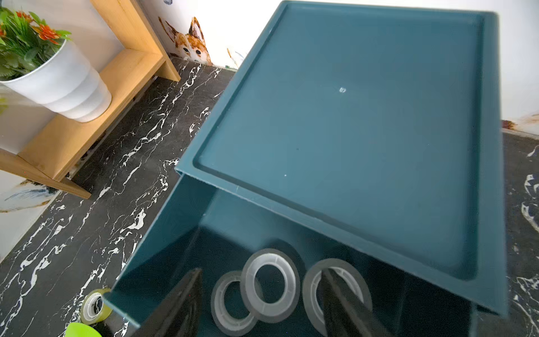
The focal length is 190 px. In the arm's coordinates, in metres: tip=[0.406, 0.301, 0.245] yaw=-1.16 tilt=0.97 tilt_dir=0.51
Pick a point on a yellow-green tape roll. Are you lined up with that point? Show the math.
Yellow-green tape roll: at (96, 311)
Going straight down, the gripper lands at: (264, 278)
Gap right in the picture ≈ -0.314 m
Gap up in the picture ≈ -0.044 m
Picture right, in the arm's axes = (cos(yaw), sin(yaw)) = (cos(-1.16), sin(-1.16)) = (0.399, -0.917)
Picture up, in the arm's axes = (-sin(yaw), cos(yaw)) = (0.917, 0.399)
Move = gap right * picture right + gap up * picture up = -0.314 * (0.399, -0.917) + (-0.044) * (0.917, 0.399) = (-0.166, 0.270) m
New position = tip + move = (0.406, 0.301) + (-0.166, 0.270) = (0.240, 0.571) m
Distance to move = sqrt((-0.166)^2 + 0.270^2) = 0.317 m
Lined up (within 0.02 m)? 0.317 >= 0.02, so no
